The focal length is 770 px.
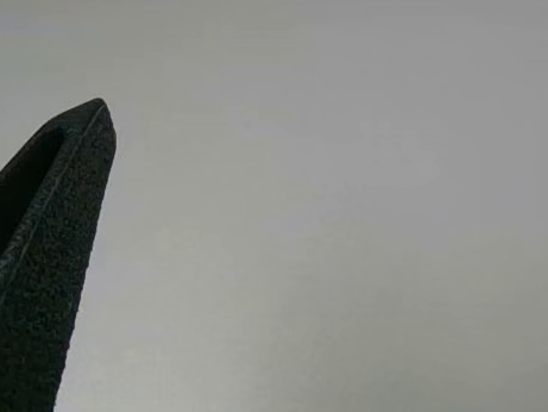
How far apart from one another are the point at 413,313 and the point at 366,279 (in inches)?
0.81

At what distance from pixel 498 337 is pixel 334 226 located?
71 millimetres

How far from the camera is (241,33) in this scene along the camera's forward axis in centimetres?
37.3

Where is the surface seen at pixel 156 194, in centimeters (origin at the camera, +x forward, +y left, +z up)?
(30.1, 4.4, 0.5)

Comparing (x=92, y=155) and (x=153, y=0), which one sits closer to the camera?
(x=92, y=155)

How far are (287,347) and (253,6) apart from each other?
20.5 cm

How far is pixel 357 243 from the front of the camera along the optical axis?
27.1cm

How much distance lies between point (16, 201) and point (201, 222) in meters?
0.19

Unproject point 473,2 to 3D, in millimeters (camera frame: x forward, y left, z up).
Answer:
(371, -101, 102)

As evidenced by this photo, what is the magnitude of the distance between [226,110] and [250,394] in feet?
0.45

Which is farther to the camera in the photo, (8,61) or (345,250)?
(8,61)

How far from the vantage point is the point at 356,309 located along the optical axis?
0.829 feet

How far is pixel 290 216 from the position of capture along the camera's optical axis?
284 mm

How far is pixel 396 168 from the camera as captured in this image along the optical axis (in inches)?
11.60

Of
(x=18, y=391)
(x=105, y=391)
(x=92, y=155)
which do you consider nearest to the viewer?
(x=18, y=391)

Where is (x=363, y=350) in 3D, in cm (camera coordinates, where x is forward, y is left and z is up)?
(24.2, -2.8, -4.5)

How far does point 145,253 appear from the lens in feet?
0.92

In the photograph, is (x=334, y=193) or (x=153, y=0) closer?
(x=334, y=193)

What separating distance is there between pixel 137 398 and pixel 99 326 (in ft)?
0.10

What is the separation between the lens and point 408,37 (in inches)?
14.03

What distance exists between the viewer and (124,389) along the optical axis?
0.24 meters

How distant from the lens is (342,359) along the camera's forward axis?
24.1cm

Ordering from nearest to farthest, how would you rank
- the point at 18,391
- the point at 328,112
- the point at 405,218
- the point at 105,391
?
the point at 18,391 < the point at 105,391 < the point at 405,218 < the point at 328,112
